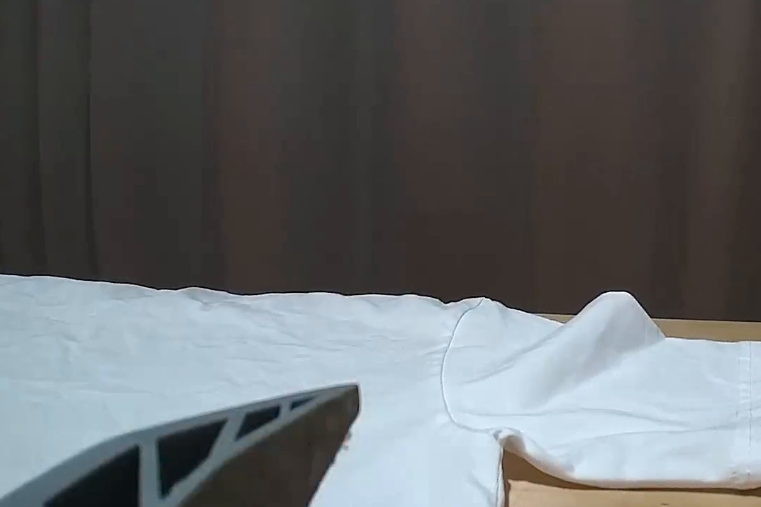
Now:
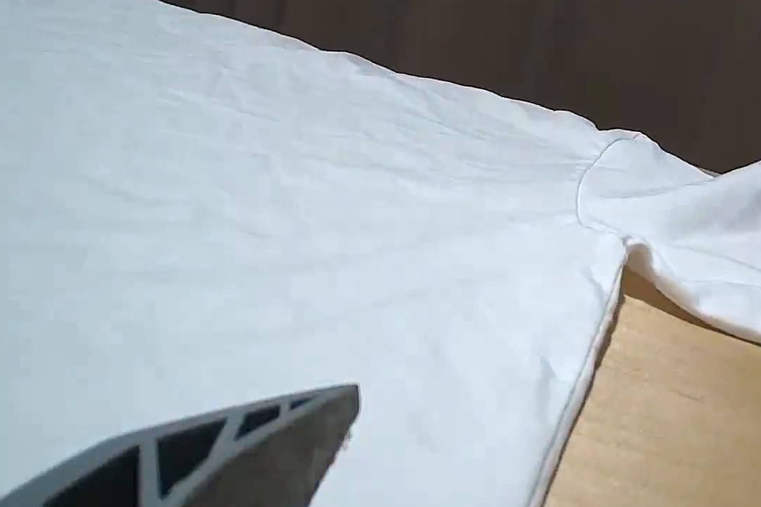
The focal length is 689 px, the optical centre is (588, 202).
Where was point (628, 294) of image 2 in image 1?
[511, 480]
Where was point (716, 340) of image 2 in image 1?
[595, 498]
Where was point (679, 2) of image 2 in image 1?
[488, 137]
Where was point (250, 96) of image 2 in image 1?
[105, 370]
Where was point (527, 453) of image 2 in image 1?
out of view
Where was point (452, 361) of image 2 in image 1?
out of view
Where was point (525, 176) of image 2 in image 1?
[390, 382]
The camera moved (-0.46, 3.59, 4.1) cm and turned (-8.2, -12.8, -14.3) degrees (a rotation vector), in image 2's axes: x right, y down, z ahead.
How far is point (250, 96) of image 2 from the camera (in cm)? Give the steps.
Match in image 1: (105, 370)
Lens distortion: too large to triangulate
Depth ≈ 34.8 cm
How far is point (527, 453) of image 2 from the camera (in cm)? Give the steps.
Match in image 1: out of view, so can't triangulate
Depth ≈ 15.8 cm
